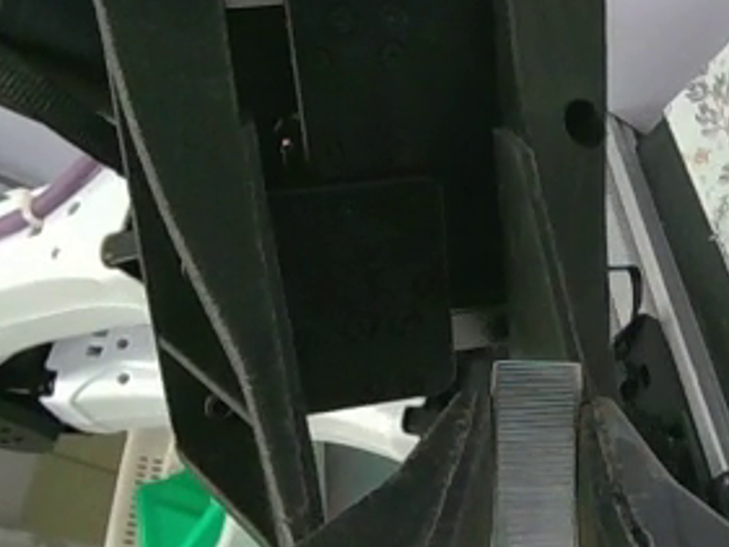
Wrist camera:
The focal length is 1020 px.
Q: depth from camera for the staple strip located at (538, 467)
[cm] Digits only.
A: 15.1
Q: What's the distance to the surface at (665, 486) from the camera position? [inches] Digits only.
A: 3.9
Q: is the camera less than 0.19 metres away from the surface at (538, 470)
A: Yes
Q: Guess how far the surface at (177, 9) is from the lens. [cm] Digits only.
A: 18.0
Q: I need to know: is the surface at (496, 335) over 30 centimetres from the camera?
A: No
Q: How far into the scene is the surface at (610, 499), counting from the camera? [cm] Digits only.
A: 9.7
